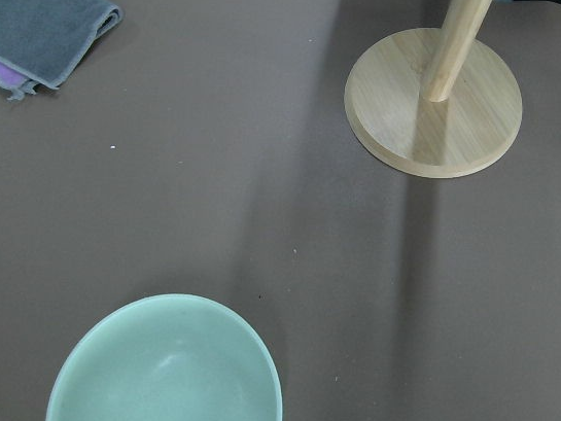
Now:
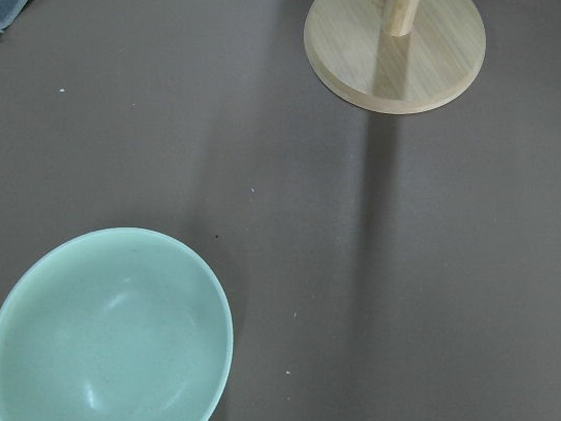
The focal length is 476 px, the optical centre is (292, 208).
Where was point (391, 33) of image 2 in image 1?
[430, 99]
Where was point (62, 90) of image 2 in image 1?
[113, 146]
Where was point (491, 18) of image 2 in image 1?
[527, 83]
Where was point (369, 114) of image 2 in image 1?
[408, 178]
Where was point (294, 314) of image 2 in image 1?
[336, 378]
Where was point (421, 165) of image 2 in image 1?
[459, 230]
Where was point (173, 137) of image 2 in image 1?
[218, 196]
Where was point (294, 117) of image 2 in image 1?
[335, 179]
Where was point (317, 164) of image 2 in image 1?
[358, 226]
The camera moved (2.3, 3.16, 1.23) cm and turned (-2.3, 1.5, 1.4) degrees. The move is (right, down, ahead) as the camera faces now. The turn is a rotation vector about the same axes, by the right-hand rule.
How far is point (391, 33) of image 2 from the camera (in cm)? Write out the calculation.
In image 1: (430, 99)
Lens distortion: small
Without the rotation = (430, 99) rotated by (2.3, -1.5, -1.4) degrees = (415, 76)
Shift in y = 76 - 33 = 43 px
Pixels from centre = 76 - 208 = -132 px
Depth = (focal length × move down - pixels from centre × move ahead) / shift = (476 × 3.16 - (-132) × 1.23) / 43 = (1504.16 - (-162.36)) / 43 = 1666.52 / 43 = 38.8 cm
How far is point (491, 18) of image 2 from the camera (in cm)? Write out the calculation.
In image 1: (527, 83)
Lens distortion: small
Without the rotation = (527, 83) rotated by (2.3, -1.5, -1.4) degrees = (511, 58)
Shift in y = 58 - 18 = 40 px
Pixels from centre = 58 - 208 = -150 px
Depth = (focal length × move down - pixels from centre × move ahead) / shift = (476 × 3.16 - (-150) × 1.23) / 40 = (1504.16 - (-184.5)) / 40 = 1688.66 / 40 = 42.2 cm
